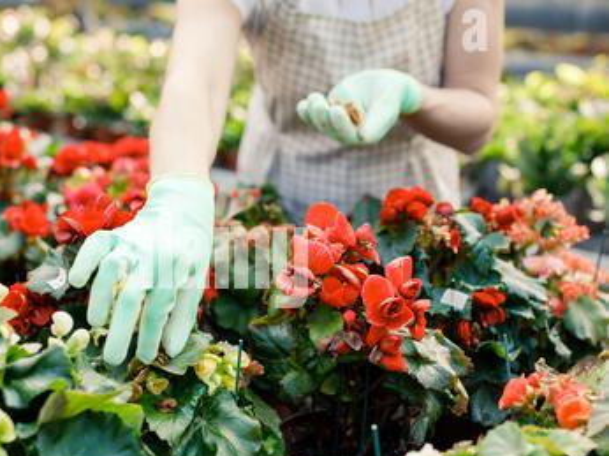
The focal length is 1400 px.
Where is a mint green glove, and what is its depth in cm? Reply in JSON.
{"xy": [150, 270], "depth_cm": 132.0}
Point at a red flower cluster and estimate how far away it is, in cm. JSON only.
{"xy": [356, 287], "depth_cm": 138.2}
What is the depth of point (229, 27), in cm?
165.6
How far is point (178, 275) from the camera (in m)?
1.344
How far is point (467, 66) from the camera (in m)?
1.754
